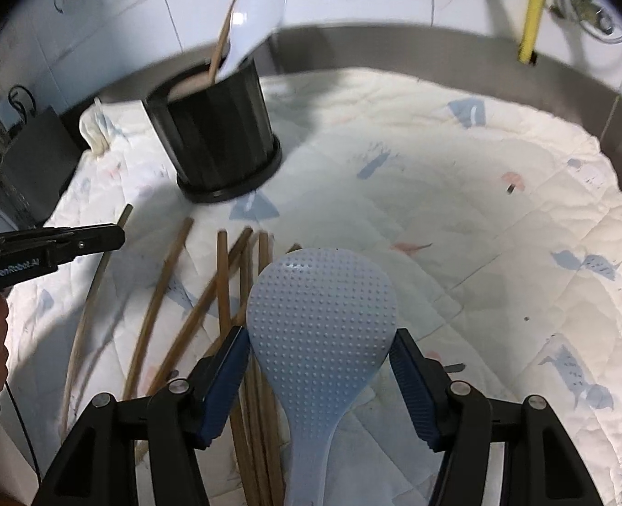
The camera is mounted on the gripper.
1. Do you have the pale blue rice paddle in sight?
Yep.
